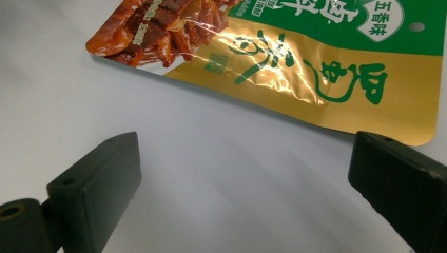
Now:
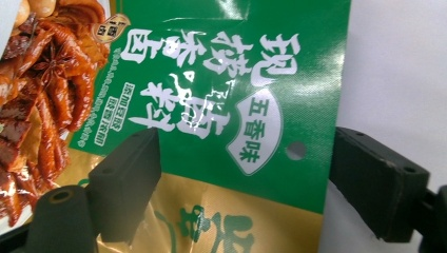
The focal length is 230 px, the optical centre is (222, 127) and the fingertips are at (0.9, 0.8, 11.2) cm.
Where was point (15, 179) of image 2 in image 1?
[170, 36]
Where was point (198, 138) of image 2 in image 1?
[334, 22]
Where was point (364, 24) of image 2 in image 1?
out of view
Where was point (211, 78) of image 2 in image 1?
out of view
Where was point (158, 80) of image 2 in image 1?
out of view
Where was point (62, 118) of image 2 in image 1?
out of view
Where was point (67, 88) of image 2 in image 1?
out of view
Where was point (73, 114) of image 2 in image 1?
out of view
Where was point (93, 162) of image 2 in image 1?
[250, 26]
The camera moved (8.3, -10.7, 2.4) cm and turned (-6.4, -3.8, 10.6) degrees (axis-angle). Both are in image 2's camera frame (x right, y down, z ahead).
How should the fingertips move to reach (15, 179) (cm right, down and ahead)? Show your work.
In image 1: (170, 36)
Lens distortion: small
Corrected for the turn = (170, 36) rotated by (6.4, 3.8, -10.6) degrees = (165, 17)
Parallax in y = 17 - 179 = -162 px
Pixels from centre = 17 - 127 = -110 px
Depth = (focal length · move down - pixels from centre · move ahead) / parallax = (230 · (-10.7) - (-110) · 2.4) / (-162) = (-2461 - (-264)) / (-162) = -2197 / (-162) = 13.6 cm
Right of the camera ≈ -12.4 cm
Down from the camera ≈ 3.2 cm
Offset = (right, down, depth) - fingertips = (-12.4, 3.2, 13.6) - (0.9, 0.8, 11.2) = (-13.3, 2.4, 2.4) cm
Would closing now pinch that exact spot? no
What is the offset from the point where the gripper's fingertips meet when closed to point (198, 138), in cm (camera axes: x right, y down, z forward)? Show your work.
In image 1: (334, 22)
Lens distortion: small
Corrected for the turn = (334, 22) rotated by (6.4, 3.8, -10.6) degrees = (336, -38)
Parallax in y = -38 - 138 = -176 px
Pixels from centre = -38 - 127 = -165 px
Depth = (focal length · move down - pixels from centre · move ahead) / parallax = (230 · (-10.7) - (-165) · 2.4) / (-176) = (-2461 - (-396)) / (-176) = -2065 / (-176) = 11.7 cm
Right of the camera = (x - centre x) · depth / focal length = (198 - 222) · 11.7 / 230 = -1.2 cm
Down from the camera = (y - centre y) · depth / focal length = (138 - 127) · 11.7 / 230 = 0.6 cm
Offset = (right, down, depth) - fingertips = (-1.2, 0.6, 11.7) - (0.9, 0.8, 11.2) = (-2.1, -0.2, 0.5) cm
Would closing now pinch that exact spot? maybe
